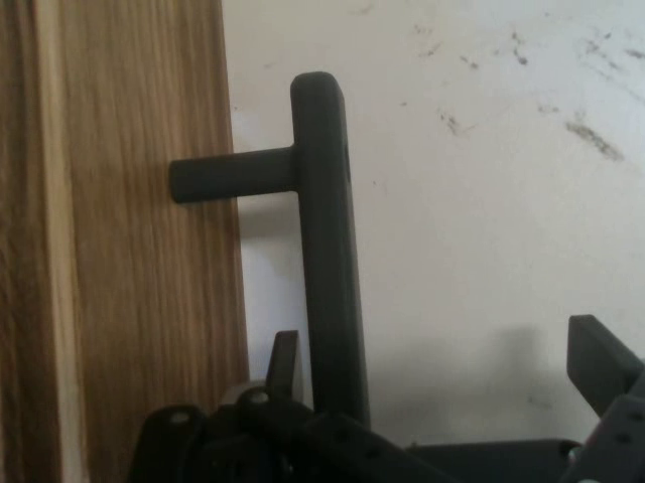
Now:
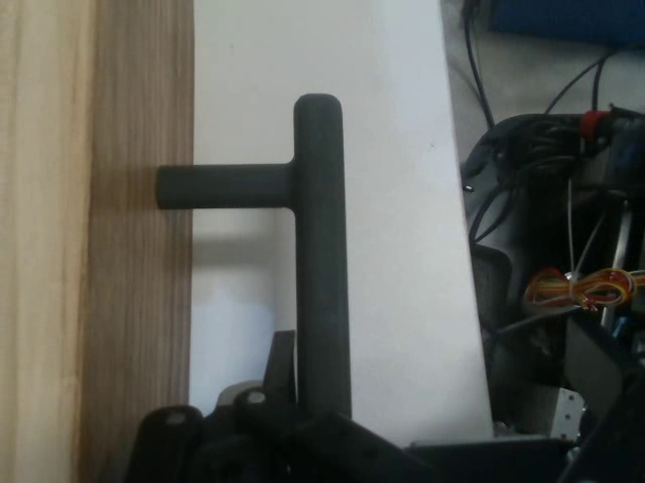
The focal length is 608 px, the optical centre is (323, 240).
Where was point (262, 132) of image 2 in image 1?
out of view
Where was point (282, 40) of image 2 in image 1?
out of view
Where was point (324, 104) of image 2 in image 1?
moved
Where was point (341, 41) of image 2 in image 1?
out of view
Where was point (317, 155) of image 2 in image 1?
moved
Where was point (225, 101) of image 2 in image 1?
out of view
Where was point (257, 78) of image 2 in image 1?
out of view
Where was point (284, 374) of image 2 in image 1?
on the gripper
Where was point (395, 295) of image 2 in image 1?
out of view
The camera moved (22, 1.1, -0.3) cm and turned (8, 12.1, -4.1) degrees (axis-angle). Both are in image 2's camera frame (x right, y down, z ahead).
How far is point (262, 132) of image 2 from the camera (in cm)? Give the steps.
Match in image 1: out of view, so can't triangulate
Depth ≈ 25.6 cm
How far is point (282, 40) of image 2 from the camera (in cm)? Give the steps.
Match in image 1: out of view, so can't triangulate
Depth ≈ 26.3 cm
